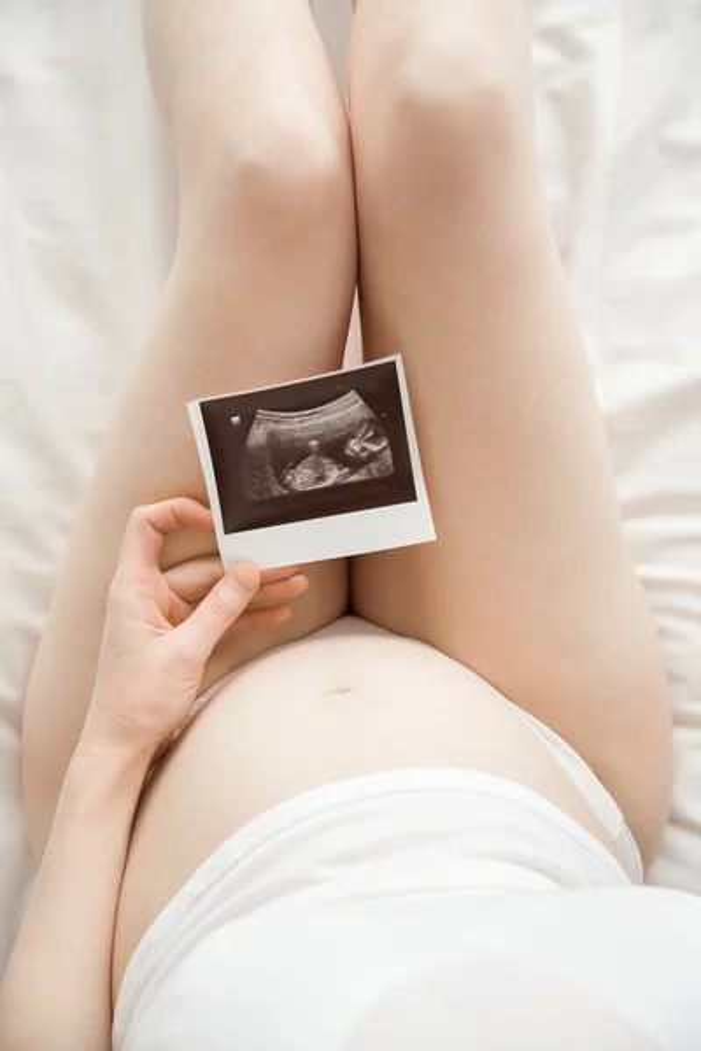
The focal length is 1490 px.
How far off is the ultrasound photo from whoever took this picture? 75.9 centimetres from the camera.
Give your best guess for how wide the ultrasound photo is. roughly 10.8 centimetres
